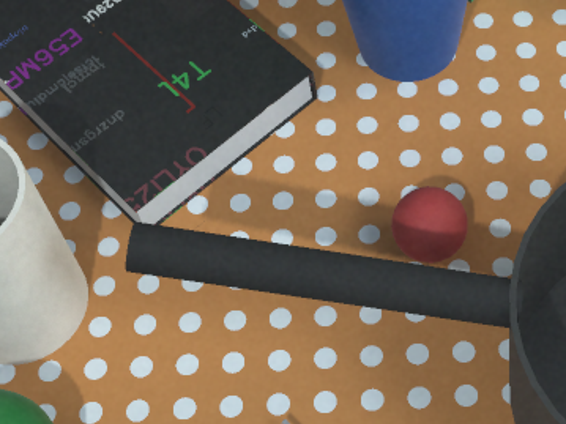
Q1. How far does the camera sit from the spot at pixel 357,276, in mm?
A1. 558mm.

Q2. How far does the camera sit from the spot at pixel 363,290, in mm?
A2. 559mm.

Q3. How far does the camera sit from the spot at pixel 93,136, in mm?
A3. 711mm.

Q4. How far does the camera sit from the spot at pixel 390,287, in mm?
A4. 558mm.

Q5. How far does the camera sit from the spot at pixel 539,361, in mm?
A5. 637mm.

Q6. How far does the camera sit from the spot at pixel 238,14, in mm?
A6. 741mm.

